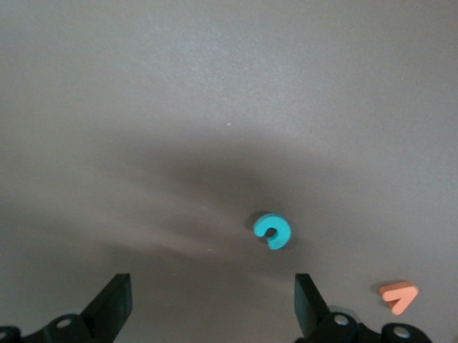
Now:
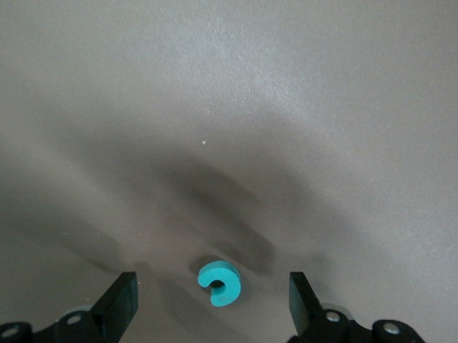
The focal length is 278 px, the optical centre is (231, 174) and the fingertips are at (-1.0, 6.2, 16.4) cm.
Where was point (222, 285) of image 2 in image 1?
[275, 232]
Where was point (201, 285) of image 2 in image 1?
[257, 235]
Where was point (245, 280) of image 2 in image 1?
[293, 226]
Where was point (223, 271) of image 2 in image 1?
[275, 220]
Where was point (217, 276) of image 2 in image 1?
[271, 224]
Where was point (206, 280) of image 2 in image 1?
[261, 230]
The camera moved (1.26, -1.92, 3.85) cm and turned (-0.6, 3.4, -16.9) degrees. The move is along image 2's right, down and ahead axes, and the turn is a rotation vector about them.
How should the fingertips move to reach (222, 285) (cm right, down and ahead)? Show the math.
Same point in image 1: (275, 232)
Lens distortion: small
Without the rotation = (275, 232) rotated by (0.6, -3.4, 16.9) degrees = (240, 236)
Parallax in y = 236 - 285 = -49 px
Pixels from centre = 236 - 174 = 62 px
Depth = (focal length · move down - pixels from centre · move ahead) / parallax = (278 · (-1.92) - 62 · 3.85) / (-49) = (-533.76 - 238.7) / (-49) = -772.46 / (-49) = 15.8 cm
Right of the camera = (x - centre x) · depth / focal length = (222 - 231) · 15.8 / 278 = -0.5 cm
Down from the camera = (y - centre y) · depth / focal length = (285 - 174) · 15.8 / 278 = 6.3 cm
Offset = (right, down, depth) - fingertips = (-0.5, 6.3, 15.8) - (-1.0, 6.2, 16.4) = (0.5, 0.1, -0.6) cm
Would the fingertips close on that exact spot? yes
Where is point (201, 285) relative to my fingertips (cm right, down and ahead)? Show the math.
Same point in image 1: (257, 235)
Lens distortion: small
Without the rotation = (257, 235) rotated by (0.6, -3.4, 16.9) degrees = (222, 234)
Parallax in y = 234 - 285 = -51 px
Pixels from centre = 234 - 174 = 60 px
Depth = (focal length · move down - pixels from centre · move ahead) / parallax = (278 · (-1.92) - 60 · 3.85) / (-51) = (-533.76 - 231) / (-51) = -764.76 / (-51) = 15.0 cm
Right of the camera = (x - centre x) · depth / focal length = (201 - 231) · 15.0 / 278 = -1.6 cm
Down from the camera = (y - centre y) · depth / focal length = (285 - 174) · 15.0 / 278 = 6.0 cm
Offset = (right, down, depth) - fingertips = (-1.6, 6.0, 15.0) - (-1.0, 6.2, 16.4) = (-0.6, -0.2, -1.4) cm
Would the fingertips close on that exact spot? yes
